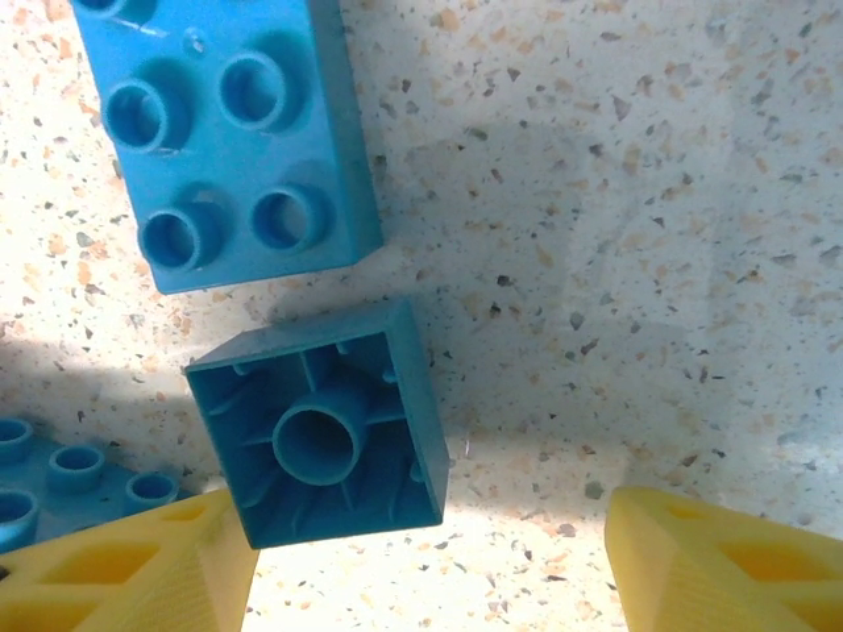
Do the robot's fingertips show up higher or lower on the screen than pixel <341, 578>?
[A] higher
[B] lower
[A]

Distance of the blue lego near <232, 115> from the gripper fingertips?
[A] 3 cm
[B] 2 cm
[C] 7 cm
[C]

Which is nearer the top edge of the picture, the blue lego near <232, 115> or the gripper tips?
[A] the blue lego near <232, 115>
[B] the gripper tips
[A]

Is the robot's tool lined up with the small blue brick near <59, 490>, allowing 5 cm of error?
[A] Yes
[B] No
[B]

